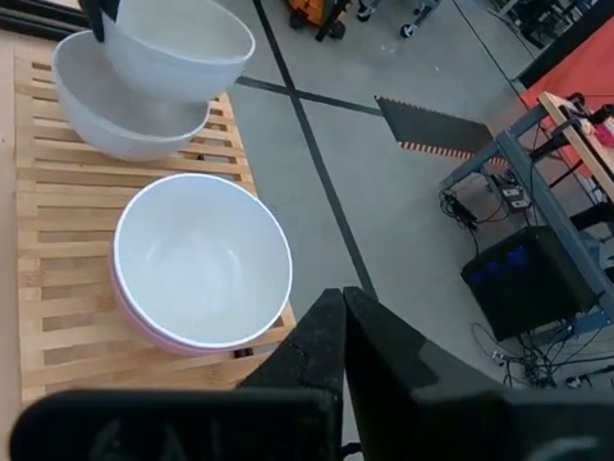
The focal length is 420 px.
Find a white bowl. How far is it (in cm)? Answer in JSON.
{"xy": [166, 126], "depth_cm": 42.9}
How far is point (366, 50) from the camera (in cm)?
330.0
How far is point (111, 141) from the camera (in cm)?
37.3
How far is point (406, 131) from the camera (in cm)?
295.6
